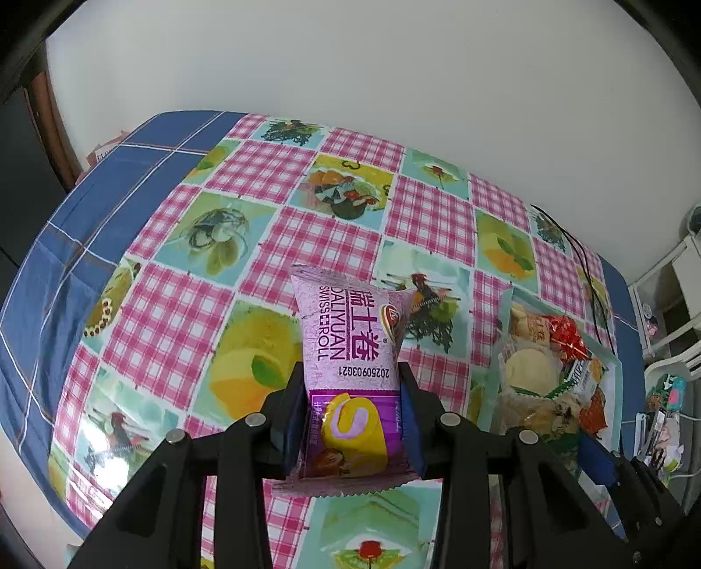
Question: What's farther from the viewpoint: the spot at (477, 165) or the spot at (134, 261)? Use a full sentence.
Answer: Of the pair the spot at (477, 165) and the spot at (134, 261), the one farther out is the spot at (477, 165).

Question: depth of the spot at (481, 315)
Use a full sentence.
Answer: The distance between the lens and the spot at (481, 315) is 28.3cm.

Question: How far back from the lens is the spot at (351, 303)? Tell me briefly.
Answer: The camera is separated from the spot at (351, 303) by 10.8cm.

